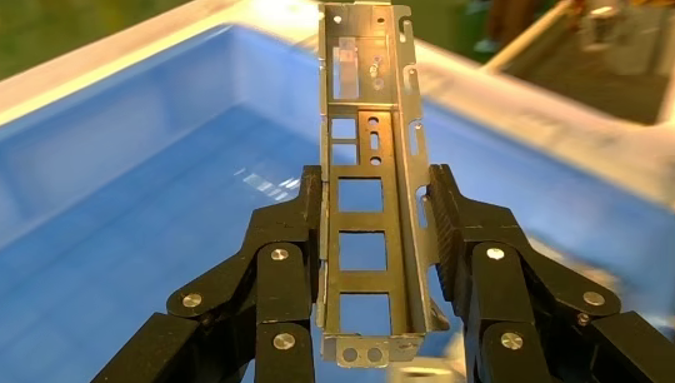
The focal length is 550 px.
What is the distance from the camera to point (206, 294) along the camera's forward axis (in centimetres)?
11.0

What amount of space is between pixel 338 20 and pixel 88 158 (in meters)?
0.24

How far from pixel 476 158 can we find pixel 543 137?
0.15m

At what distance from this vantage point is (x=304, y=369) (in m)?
0.09

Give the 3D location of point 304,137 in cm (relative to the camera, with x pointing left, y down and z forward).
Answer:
(2.6, -4.4, 43.7)

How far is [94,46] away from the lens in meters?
0.50

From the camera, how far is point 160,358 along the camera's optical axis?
0.303 feet

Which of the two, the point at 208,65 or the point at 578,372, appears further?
the point at 208,65

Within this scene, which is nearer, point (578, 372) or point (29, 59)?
point (578, 372)

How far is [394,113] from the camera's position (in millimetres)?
180

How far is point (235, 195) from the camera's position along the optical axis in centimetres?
38.4

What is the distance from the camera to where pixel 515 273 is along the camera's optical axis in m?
0.11

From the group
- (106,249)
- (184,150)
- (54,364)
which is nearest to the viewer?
(54,364)

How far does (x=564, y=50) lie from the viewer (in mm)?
1274

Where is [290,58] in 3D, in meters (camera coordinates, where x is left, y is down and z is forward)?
(0.036, -0.102, 0.414)

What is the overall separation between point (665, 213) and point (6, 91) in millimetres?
492

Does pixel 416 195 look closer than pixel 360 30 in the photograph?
Yes

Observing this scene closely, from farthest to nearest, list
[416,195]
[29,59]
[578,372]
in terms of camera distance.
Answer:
[29,59] > [416,195] > [578,372]

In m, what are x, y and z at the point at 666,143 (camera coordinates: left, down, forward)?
(-0.264, -0.039, 0.429)

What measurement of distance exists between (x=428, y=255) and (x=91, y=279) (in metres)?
0.25

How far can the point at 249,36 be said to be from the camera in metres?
0.43

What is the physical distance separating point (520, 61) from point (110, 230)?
1.07m

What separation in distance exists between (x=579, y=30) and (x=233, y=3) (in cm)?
101.9
